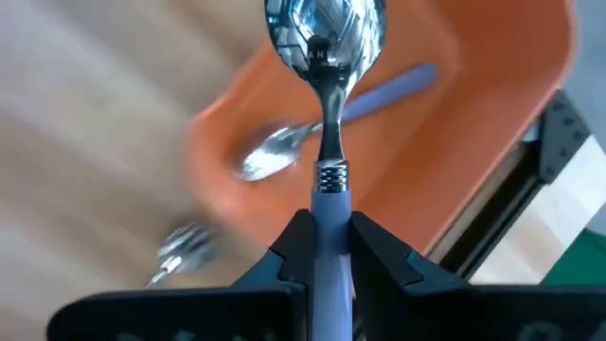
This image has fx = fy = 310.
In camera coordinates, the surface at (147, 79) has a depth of 19.2 cm.
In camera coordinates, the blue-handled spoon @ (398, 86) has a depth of 22.7 cm.
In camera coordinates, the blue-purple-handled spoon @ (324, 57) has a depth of 8.0 cm.
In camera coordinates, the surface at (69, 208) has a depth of 19.5 cm.
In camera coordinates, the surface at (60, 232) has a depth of 19.7 cm.
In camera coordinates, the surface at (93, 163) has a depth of 19.4 cm.
